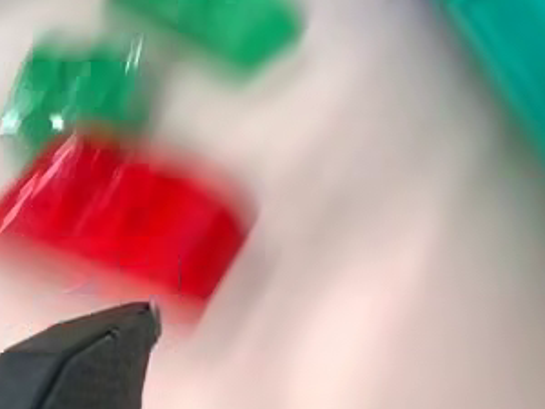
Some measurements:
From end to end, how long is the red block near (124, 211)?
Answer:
about 5.6 centimetres
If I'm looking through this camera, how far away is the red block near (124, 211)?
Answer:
about 17.2 centimetres
